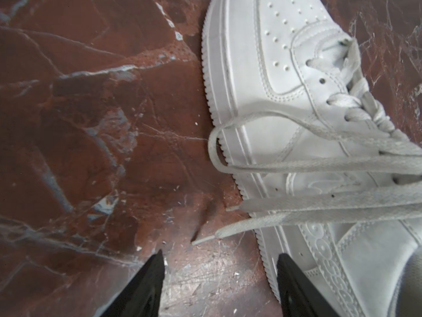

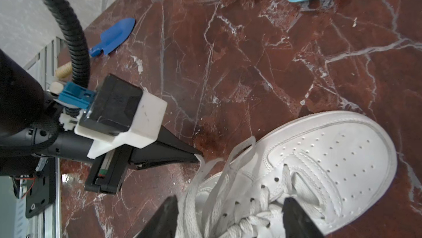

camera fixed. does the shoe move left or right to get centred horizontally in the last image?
left
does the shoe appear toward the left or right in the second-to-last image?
right
